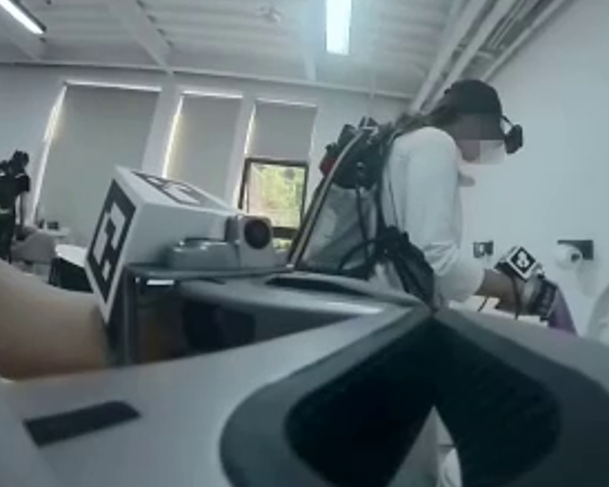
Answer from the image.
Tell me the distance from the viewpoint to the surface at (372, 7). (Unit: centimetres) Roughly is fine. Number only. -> 203
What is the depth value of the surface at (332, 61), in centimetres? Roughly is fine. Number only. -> 291
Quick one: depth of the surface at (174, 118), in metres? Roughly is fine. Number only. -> 3.57
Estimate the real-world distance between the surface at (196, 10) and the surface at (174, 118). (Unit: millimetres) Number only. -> 1264
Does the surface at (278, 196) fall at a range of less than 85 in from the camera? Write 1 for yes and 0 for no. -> 0
